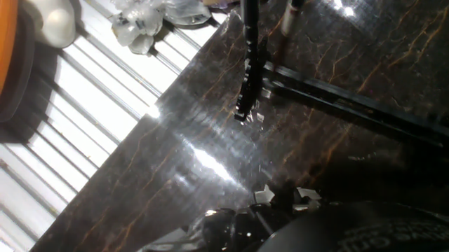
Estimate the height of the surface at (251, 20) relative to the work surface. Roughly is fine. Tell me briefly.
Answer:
Its height is 0.22 metres.
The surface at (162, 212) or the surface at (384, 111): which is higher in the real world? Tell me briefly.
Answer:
It's the surface at (384, 111).
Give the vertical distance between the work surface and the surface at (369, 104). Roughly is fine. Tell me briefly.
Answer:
It's 0.12 metres up.
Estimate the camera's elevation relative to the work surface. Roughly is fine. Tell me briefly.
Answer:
It's 0.45 metres up.
